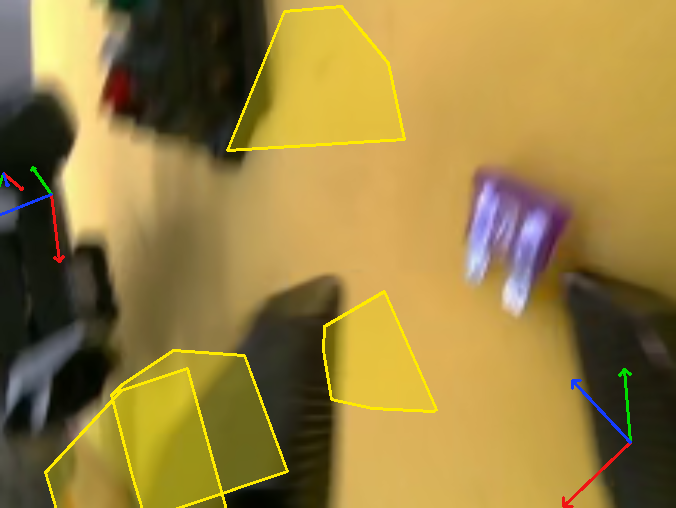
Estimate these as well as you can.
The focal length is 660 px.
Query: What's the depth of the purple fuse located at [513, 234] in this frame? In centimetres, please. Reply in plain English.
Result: Approximately 10.2 cm.
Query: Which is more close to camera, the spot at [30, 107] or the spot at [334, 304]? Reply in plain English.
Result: Going with the spot at [334, 304].
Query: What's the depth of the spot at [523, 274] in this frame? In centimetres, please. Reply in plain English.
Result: About 10.2 cm.
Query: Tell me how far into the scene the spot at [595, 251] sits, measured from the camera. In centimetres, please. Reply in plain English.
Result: 9.7 cm, roughly.
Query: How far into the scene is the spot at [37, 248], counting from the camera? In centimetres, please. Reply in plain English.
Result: Its depth is about 23.5 cm.
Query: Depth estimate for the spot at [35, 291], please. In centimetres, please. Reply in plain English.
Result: Maybe 22.8 cm.
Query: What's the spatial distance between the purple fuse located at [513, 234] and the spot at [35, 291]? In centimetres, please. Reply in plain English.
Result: Looks like 18.1 cm.
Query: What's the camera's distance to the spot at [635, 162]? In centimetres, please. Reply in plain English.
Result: That's 9.1 cm.
